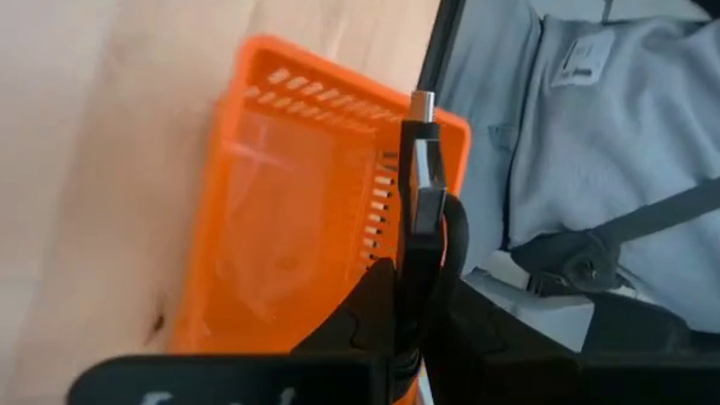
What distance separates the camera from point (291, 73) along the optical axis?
0.509ft

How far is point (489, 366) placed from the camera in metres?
0.06

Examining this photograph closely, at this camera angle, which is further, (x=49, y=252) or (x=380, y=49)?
(x=380, y=49)

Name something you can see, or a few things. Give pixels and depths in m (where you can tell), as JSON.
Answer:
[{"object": "orange basket", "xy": [283, 219], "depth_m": 0.207}, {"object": "black USB cable", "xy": [425, 196]}]

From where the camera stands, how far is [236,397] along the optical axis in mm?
36

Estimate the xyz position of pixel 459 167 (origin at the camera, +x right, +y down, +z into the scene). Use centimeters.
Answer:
(4.8, -1.7, 19.1)

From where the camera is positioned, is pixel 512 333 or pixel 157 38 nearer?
pixel 512 333

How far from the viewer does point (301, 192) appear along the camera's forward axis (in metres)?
0.21

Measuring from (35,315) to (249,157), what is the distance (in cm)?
10.4

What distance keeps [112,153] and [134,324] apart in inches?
2.94

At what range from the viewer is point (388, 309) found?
0.241 ft

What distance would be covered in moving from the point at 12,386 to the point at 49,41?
0.13 metres

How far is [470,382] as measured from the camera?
2.50 inches

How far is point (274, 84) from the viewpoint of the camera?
165 millimetres

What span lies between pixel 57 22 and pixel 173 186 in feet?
0.23

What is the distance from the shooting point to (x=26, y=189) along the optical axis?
145 millimetres

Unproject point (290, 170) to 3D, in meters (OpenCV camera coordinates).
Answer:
(-0.036, -0.016, 0.205)

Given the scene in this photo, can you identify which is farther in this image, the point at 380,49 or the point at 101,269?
the point at 380,49
